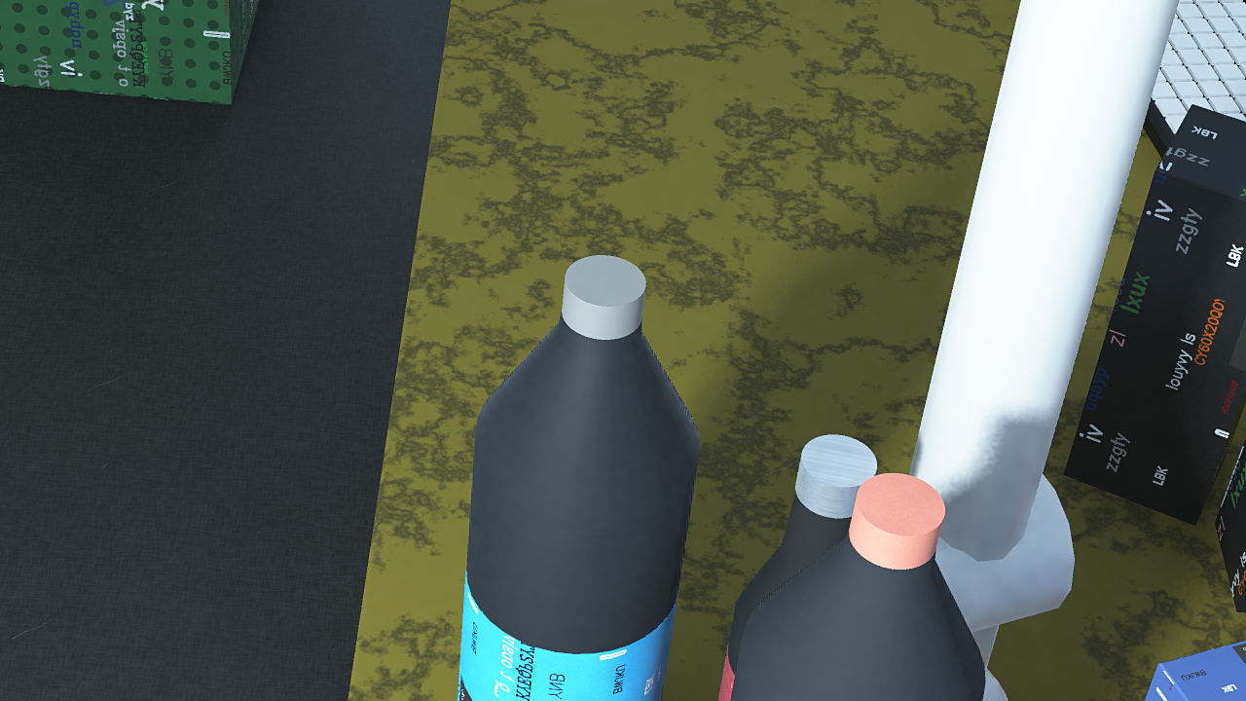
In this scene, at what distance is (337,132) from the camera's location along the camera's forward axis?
246.4 cm

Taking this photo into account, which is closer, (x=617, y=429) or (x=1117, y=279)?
(x=617, y=429)

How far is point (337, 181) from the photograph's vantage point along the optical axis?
7.867 feet

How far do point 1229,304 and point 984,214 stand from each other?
1.032 ft

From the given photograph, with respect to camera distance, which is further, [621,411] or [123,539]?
[123,539]

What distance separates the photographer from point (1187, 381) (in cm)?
116.8

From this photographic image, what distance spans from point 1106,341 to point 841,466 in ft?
1.100

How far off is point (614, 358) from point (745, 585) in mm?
342

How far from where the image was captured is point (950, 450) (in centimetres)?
92.9

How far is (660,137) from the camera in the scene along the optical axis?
1448 millimetres

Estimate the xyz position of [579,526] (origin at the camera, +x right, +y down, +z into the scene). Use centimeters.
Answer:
(-1.6, 6.6, 85.7)

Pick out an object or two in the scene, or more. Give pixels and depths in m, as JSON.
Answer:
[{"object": "box", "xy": [1175, 332], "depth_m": 1.154}]

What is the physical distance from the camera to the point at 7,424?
207.5 cm

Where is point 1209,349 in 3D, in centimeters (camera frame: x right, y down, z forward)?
(29.7, -0.1, 115.1)

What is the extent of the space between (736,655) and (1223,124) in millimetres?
399

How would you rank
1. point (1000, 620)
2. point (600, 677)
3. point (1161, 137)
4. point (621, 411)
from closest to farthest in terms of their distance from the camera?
point (621, 411) → point (600, 677) → point (1000, 620) → point (1161, 137)

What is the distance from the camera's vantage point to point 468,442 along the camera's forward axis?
1.217m

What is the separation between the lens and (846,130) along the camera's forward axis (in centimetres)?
147.2
